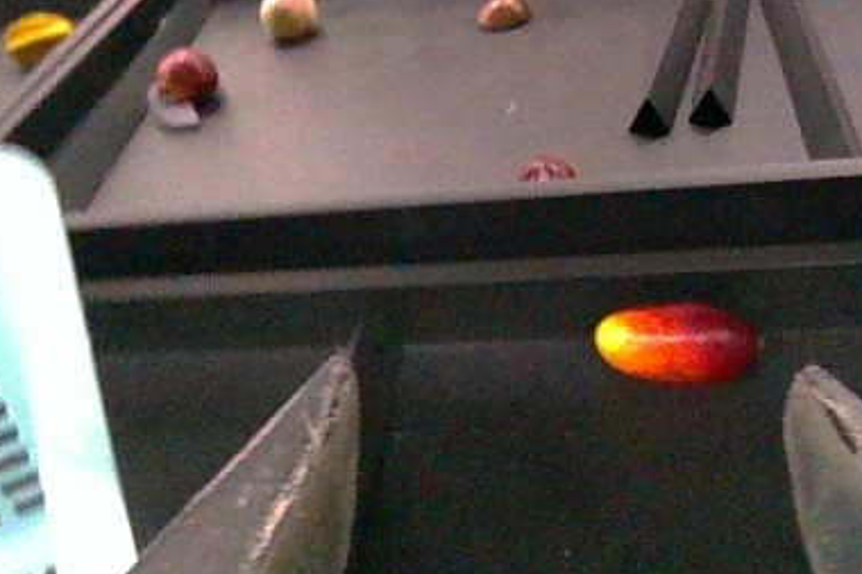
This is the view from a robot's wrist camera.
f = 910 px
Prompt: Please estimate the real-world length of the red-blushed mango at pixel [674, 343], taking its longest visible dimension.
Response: 5.0 in

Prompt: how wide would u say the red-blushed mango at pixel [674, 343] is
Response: 2.5 in

